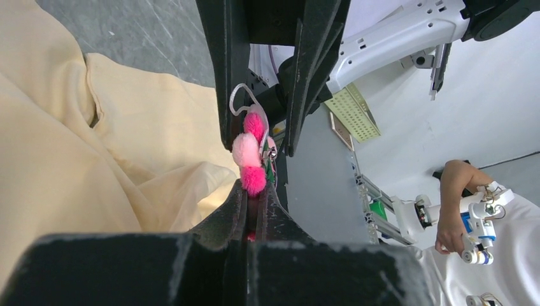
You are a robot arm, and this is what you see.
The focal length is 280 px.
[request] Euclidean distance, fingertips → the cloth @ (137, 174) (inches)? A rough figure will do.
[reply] 7 inches
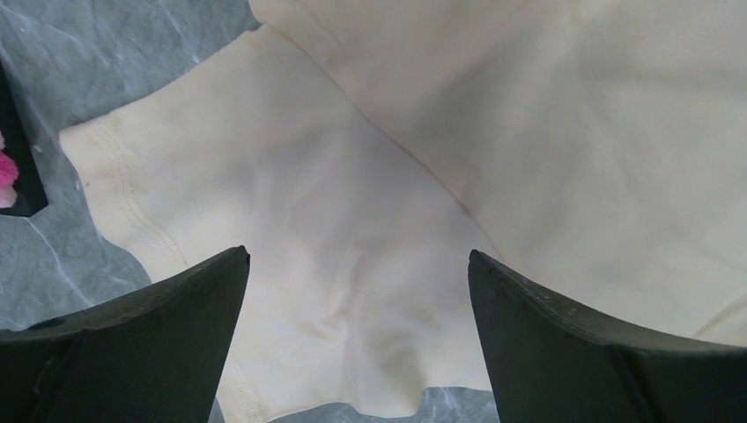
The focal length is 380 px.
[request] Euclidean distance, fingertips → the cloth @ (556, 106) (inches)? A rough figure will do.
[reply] 4 inches
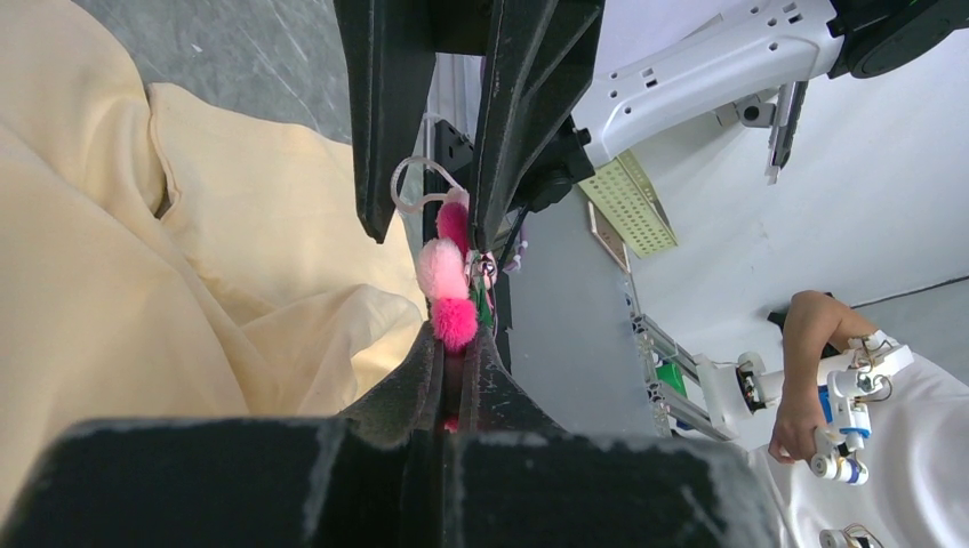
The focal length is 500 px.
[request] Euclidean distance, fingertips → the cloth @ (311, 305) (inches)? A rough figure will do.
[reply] 6 inches
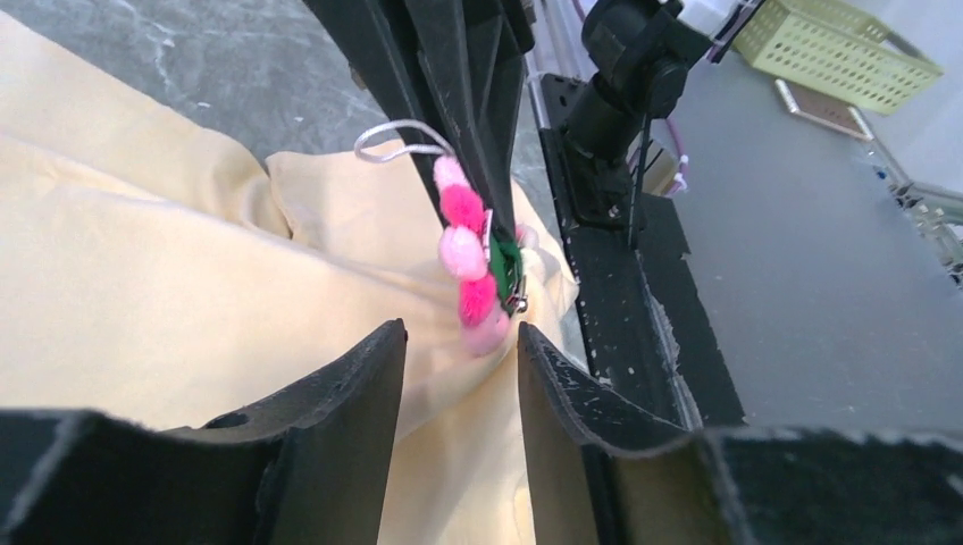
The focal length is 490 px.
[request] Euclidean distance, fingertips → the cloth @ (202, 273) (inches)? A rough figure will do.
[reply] 8 inches
